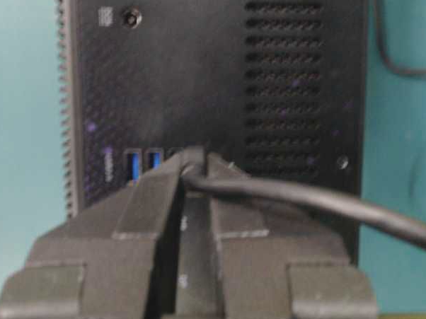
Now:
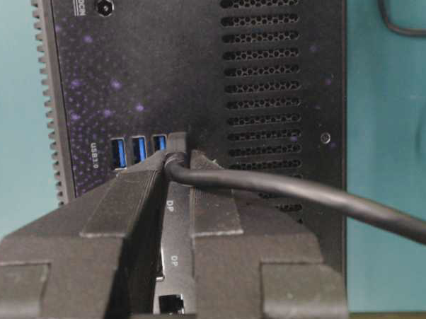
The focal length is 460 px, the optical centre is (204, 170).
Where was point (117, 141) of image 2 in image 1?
[132, 155]
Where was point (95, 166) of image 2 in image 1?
[108, 178]
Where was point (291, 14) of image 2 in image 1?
[313, 38]
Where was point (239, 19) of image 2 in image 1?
[263, 39]
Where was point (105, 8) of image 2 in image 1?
[130, 20]
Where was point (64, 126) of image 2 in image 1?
[81, 134]
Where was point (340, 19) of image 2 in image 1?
[361, 46]
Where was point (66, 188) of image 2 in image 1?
[77, 199]
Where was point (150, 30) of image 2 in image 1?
[174, 44]
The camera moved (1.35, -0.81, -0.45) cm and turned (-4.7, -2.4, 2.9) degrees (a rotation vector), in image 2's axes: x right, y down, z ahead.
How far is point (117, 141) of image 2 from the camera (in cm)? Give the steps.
Match in image 1: (132, 155)
Lens distortion: small
Corrected for the turn = (132, 155) rotated by (4.7, 2.4, -2.9) degrees = (150, 120)
Parallax in x = 150 - 117 = 33 px
Pixels from centre = 150 - 204 = -54 px
Depth = (focal length × move right - pixels from centre × move ahead) / parallax = (460 × 1.35 - (-54) × (-0.45)) / 33 = (621 - 24.3) / 33 = 596.7 / 33 = 18.1 cm
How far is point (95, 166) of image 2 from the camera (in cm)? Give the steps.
Match in image 1: (108, 178)
Lens distortion: small
Corrected for the turn = (108, 178) rotated by (4.7, 2.4, -2.9) degrees = (127, 145)
Parallax in x = 127 - 95 = 32 px
Pixels from centre = 127 - 204 = -77 px
Depth = (focal length × move right - pixels from centre × move ahead) / parallax = (460 × 1.35 - (-77) × (-0.45)) / 32 = (621 - 34.65) / 32 = 586.35 / 32 = 18.3 cm
